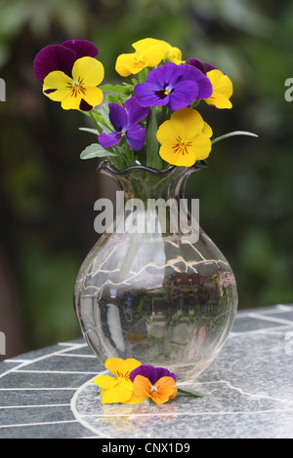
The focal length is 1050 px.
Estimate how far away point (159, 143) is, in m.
0.585
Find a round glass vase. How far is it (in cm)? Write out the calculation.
Pixel: (154, 278)
Edge pixels: (143, 167), (180, 381)
Size in pixels = √((180 - 143)² + (381 - 167)²) = 217 px
Actual size ≈ 12.2 cm
Distance = focal length × actual size / size in pixels = 1050 × 12.2 / 217 = 59.0 cm
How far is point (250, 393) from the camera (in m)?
0.594
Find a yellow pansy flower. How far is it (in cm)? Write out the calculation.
Pixel: (146, 56)
Edge pixels: (115, 66), (177, 48)
Size in pixels = √((177 - 115)² + (66 - 48)²) = 65 px
Actual size ≈ 3.6 cm
Distance = focal length × actual size / size in pixels = 1050 × 3.6 / 65 = 58.2 cm
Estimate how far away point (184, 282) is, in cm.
58.1
